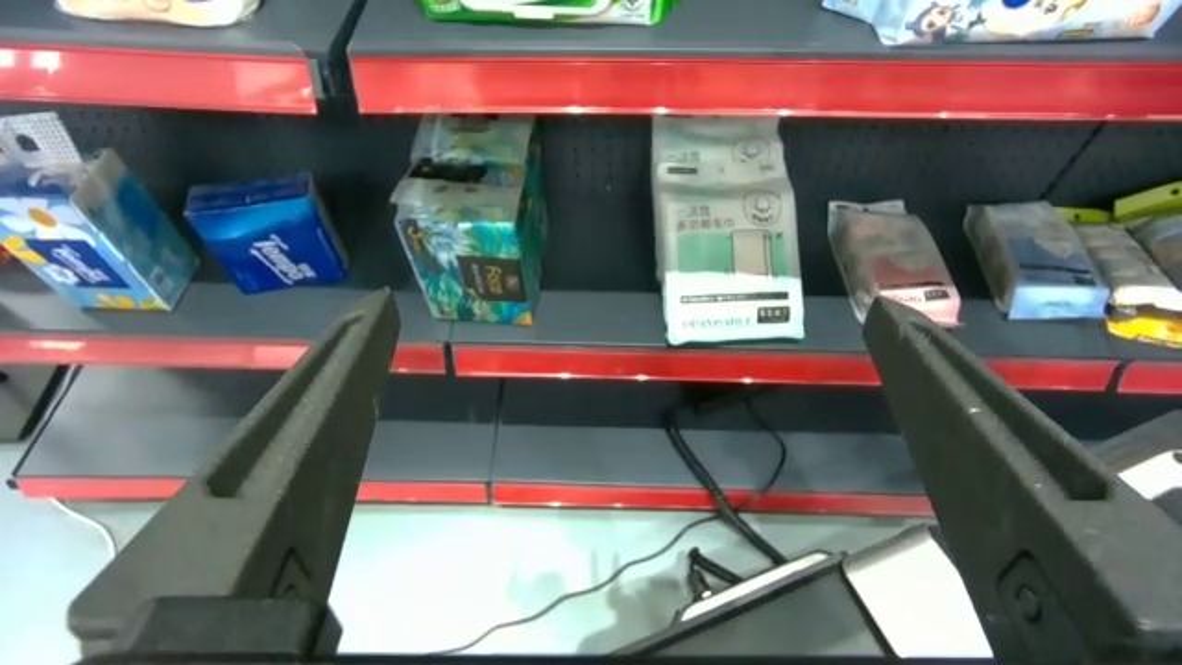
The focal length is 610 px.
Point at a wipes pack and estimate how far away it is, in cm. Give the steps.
Location: (724, 196)
Edges: (655, 231), (795, 223)
Span in the image = sqrt((795 - 655)**2 + (231 - 223)**2) = 140 px
Actual span ~ 17.7 cm
Distance from the camera = focal length * actual span / span in the image = 610 * 17.7 / 140 = 77.1 cm
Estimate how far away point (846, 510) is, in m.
1.082
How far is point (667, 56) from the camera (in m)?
0.432
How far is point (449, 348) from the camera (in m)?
0.801
